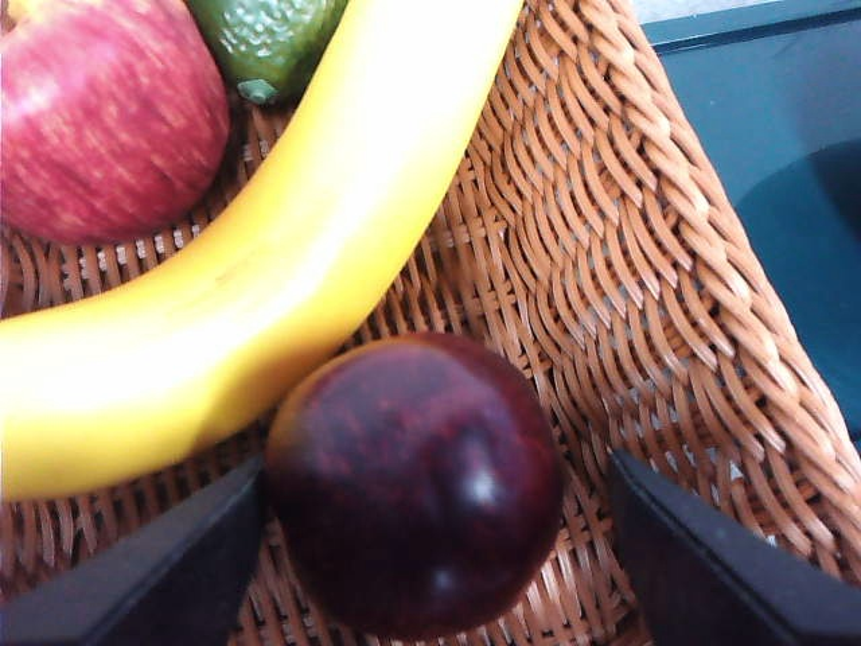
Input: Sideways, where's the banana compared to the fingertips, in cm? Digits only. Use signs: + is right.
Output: -4.0
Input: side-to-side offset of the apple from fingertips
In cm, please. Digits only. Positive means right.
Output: -6.8
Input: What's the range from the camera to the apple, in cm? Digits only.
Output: 12.5
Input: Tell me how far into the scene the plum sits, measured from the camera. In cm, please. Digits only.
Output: 9.8
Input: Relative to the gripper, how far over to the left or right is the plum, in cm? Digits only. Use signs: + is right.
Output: -0.5
